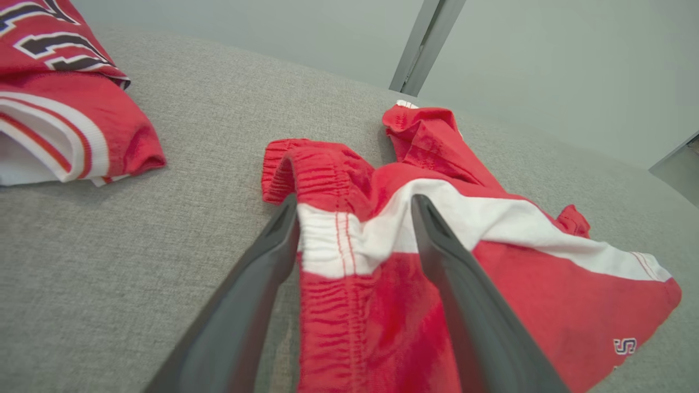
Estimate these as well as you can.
does the camera sit more than 20 centimeters from the point at (513, 180)
[A] No [B] Yes
Answer: B
does the camera sit more than 39 centimeters from the point at (625, 155)
[A] Yes [B] No
Answer: A
does the camera sit more than 9 centimeters from the point at (518, 298)
[A] Yes [B] No
Answer: A
does the camera sit more than 20 centimeters from the point at (257, 37)
[A] No [B] Yes
Answer: B
does the camera sit more than 6 centimeters from the point at (324, 269)
[A] No [B] Yes
Answer: B
